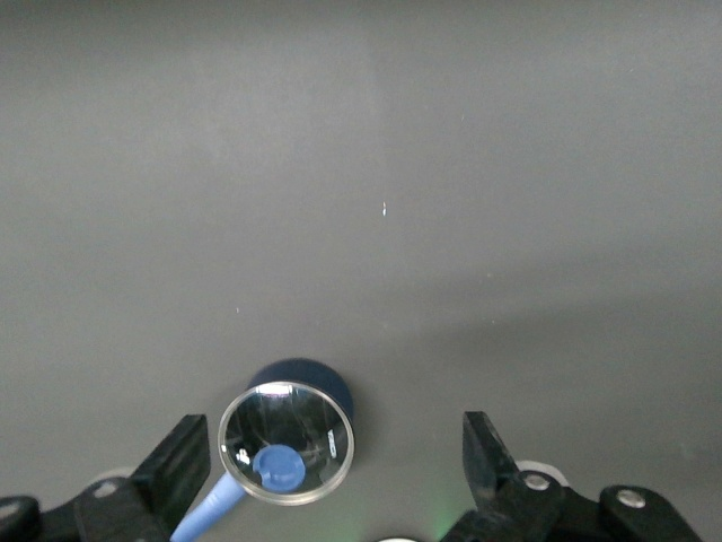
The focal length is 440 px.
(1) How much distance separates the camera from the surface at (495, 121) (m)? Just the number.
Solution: 0.538
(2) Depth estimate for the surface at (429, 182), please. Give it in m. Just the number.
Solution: 0.555
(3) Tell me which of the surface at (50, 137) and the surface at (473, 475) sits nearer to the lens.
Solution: surface at (473, 475)
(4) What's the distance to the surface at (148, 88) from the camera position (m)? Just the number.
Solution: 0.534
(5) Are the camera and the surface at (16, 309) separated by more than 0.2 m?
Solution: Yep
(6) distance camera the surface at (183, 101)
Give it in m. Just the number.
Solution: 0.537
